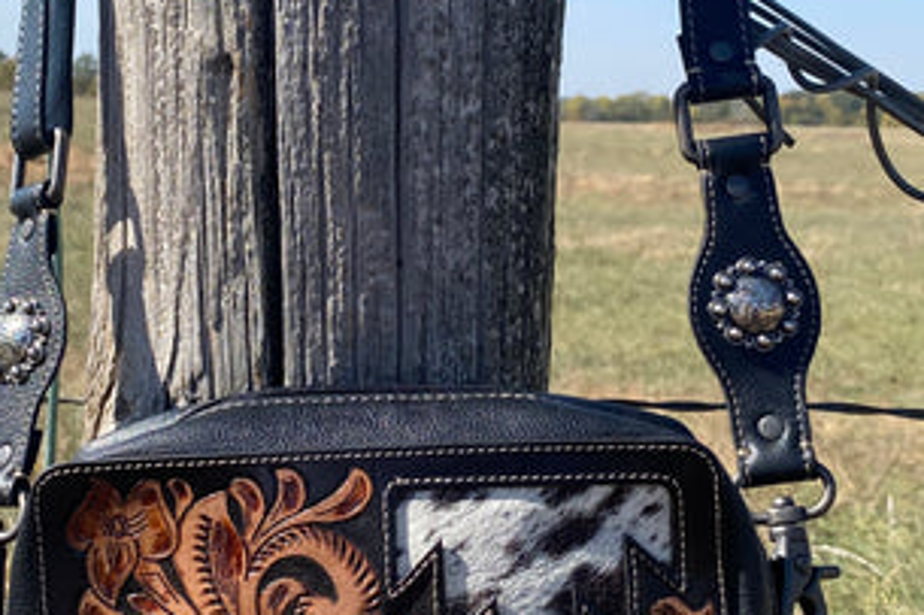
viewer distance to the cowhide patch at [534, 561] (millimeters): 604
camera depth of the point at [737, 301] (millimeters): 645
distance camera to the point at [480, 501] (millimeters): 604
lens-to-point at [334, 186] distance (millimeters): 681
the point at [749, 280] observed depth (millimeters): 645
